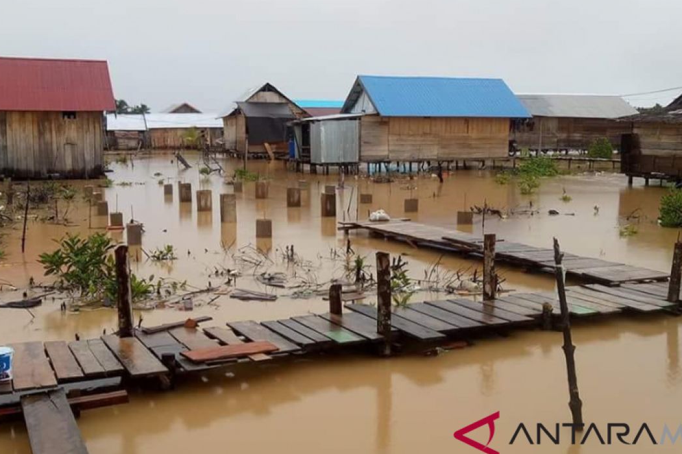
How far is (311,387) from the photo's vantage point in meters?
6.92

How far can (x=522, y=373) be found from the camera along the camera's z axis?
7240 millimetres

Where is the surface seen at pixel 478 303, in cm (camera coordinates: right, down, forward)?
(170, 94, 894)

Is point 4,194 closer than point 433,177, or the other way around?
point 4,194

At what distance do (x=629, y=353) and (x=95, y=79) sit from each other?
24.6 meters

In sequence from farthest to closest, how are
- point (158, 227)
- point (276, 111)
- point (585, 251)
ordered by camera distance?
point (276, 111) > point (158, 227) > point (585, 251)

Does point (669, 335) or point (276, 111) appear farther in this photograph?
point (276, 111)

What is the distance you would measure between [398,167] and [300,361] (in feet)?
85.8

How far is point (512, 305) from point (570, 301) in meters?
0.80

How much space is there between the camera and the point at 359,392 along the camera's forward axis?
681 cm

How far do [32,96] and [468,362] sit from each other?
909 inches

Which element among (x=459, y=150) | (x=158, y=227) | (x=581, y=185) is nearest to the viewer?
(x=158, y=227)

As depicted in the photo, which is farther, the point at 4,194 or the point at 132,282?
the point at 4,194

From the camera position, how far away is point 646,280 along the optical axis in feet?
34.5

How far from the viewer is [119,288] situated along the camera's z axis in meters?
7.39

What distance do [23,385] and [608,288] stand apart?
23.7 ft

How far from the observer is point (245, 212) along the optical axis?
19475 millimetres

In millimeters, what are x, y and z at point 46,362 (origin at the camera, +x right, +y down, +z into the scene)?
(-2671, 1227, 6685)

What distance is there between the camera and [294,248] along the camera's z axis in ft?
46.1

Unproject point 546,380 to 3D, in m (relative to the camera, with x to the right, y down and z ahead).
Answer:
(1.99, 1.49, 7.02)

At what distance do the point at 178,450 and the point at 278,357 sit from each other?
1887mm

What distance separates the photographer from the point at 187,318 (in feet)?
28.3

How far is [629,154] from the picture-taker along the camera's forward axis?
2757cm
